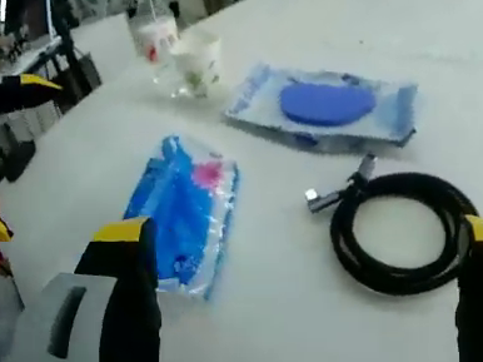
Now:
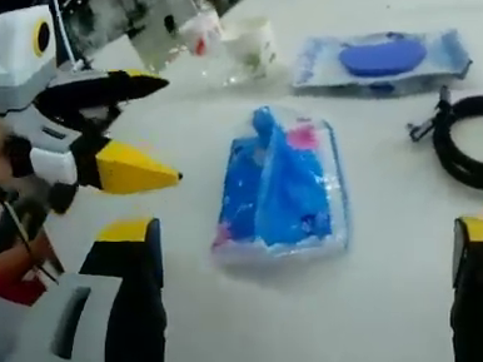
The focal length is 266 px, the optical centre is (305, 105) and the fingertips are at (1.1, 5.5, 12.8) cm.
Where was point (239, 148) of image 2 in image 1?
[153, 168]
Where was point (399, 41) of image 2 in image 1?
[350, 88]
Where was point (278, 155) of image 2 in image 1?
[174, 189]
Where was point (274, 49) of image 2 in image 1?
[218, 70]
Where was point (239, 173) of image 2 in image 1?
[142, 195]
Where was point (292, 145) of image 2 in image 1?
[194, 180]
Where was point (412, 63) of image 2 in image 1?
[351, 116]
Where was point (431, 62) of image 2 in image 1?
[375, 117]
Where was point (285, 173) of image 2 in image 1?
[176, 208]
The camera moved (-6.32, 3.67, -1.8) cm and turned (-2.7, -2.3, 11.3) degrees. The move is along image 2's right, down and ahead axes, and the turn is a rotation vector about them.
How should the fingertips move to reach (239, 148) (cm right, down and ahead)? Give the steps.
Same point in image 1: (153, 168)
Lens distortion: too large to triangulate
Depth by eye ≈ 25.3 cm
Right of the camera ≈ -6.5 cm
Down from the camera ≈ 4.2 cm
From the fingertips = (right, down, depth) - fingertips = (-6.5, 4.2, 25.3) - (1.1, 5.5, 12.8) = (-7.6, -1.3, 12.5) cm
Between the fingers? no
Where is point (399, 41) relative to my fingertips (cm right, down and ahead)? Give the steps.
Same point in image 1: (350, 88)
Lens distortion: too large to triangulate
Depth by eye ≈ 32.9 cm
Right of the camera ≈ 12.4 cm
Down from the camera ≈ -8.4 cm
From the fingertips = (right, down, depth) - fingertips = (12.4, -8.4, 32.9) - (1.1, 5.5, 12.8) = (11.3, -13.9, 20.1) cm
Between the fingers? no
